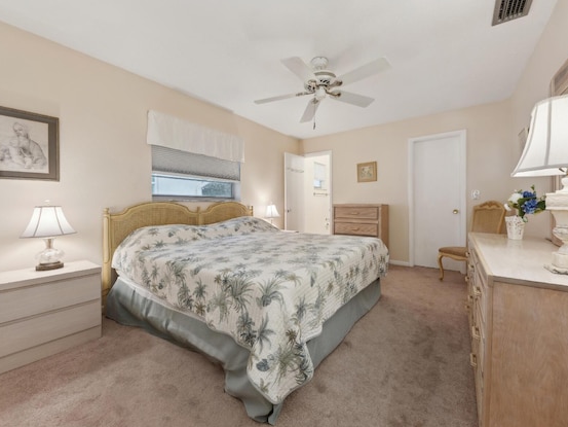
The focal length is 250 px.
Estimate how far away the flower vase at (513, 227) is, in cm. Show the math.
Edge pixels: (515, 215), (515, 240)
Real span ≈ 19.6 cm
Apparent span = 240 − 215 = 25 px
Depth = focal length × real span ÷ apparent span = 250 × 19.6 ÷ 25 = 196.0 cm
